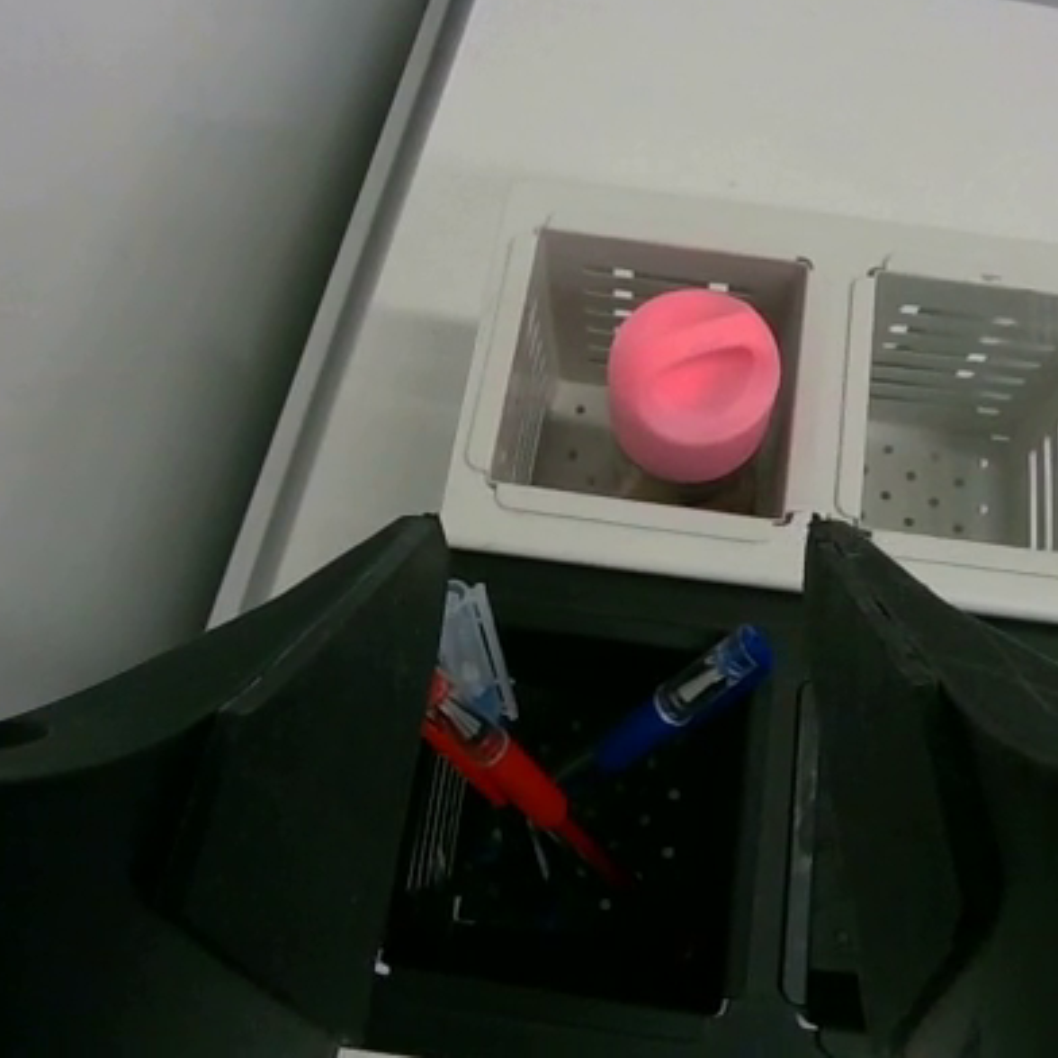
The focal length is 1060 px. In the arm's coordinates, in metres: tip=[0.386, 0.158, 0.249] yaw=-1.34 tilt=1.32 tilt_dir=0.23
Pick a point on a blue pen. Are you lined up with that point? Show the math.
Blue pen: at (684, 700)
Spot straight below the gripper: (627, 707)
Error right in the picture ≈ 0.013 m
Error up in the picture ≈ -0.002 m
Picture right, in the arm's axes = (cos(yaw), sin(yaw)) = (cos(-1.34), sin(-1.34)) = (0.229, -0.973)
Picture up, in the arm's axes = (-sin(yaw), cos(yaw)) = (0.973, 0.229)
Move = error right × picture right + error up × picture up = 0.013 × (0.229, -0.973) + (-0.002) × (0.973, 0.229) = (0.001, -0.013) m
Goal = tip + move = (0.386, 0.158) + (0.001, -0.013) = (0.387, 0.145) m
Length of the move = √(0.001² + (-0.013)²) = 0.013 m
Lined up (within 0.02 m)? 0.013 < 0.02, so yes
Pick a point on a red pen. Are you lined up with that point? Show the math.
Red pen: at (497, 770)
Spot straight below the gripper: (627, 707)
Error right in the picture ≈ -0.030 m
Error up in the picture ≈ -0.017 m
Picture right, in the arm's axes = (cos(yaw), sin(yaw)) = (cos(-1.34), sin(-1.34)) = (0.229, -0.973)
Picture up, in the arm's axes = (-sin(yaw), cos(yaw)) = (0.973, 0.229)
Move = error right × picture right + error up × picture up = -0.030 × (0.229, -0.973) + (-0.017) × (0.973, 0.229) = (-0.023, 0.025) m
Goal = tip + move = (0.386, 0.158) + (-0.023, 0.025) = (0.363, 0.183) m
Length of the move = √((-0.023)² + 0.025²) = 0.034 m
Lined up (within 0.02 m)? 0.034 ≥ 0.02, so no
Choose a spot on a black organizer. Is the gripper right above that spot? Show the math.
Black organizer: at (767, 840)
Spot straight below the gripper: (627, 707)
Error right in the picture ≈ 0.031 m
Error up in the picture ≈ -0.033 m
Picture right, in the arm's axes = (cos(yaw), sin(yaw)) = (cos(-1.34), sin(-1.34)) = (0.229, -0.973)
Picture up, in the arm's axes = (-sin(yaw), cos(yaw)) = (0.973, 0.229)
Move = error right × picture right + error up × picture up = 0.031 × (0.229, -0.973) + (-0.033) × (0.973, 0.229) = (-0.025, -0.038) m
Goal = tip + move = (0.386, 0.158) + (-0.025, -0.038) = (0.361, 0.120) m
Length of the move = √((-0.025)² + (-0.038)²) = 0.045 m
Lined up (within 0.02 m)? 0.045 ≥ 0.02, so no
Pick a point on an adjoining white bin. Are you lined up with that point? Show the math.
Adjoining white bin: at (1018, 570)
Spot straight below the gripper: (627, 707)
Error right in the picture ≈ 0.095 m
Error up in the picture ≈ 0.028 m
Picture right, in the arm's axes = (cos(yaw), sin(yaw)) = (cos(-1.34), sin(-1.34)) = (0.229, -0.973)
Picture up, in the arm's axes = (-sin(yaw), cos(yaw)) = (0.973, 0.229)
Move = error right × picture right + error up × picture up = 0.095 × (0.229, -0.973) + 0.028 × (0.973, 0.229) = (0.049, -0.086) m
Goal = tip + move = (0.386, 0.158) + (0.049, -0.086) = (0.435, 0.072) m
Length of the move = √(0.049² + (-0.086)²) = 0.099 m
Lined up (within 0.02 m)? 0.099 ≥ 0.02, so no
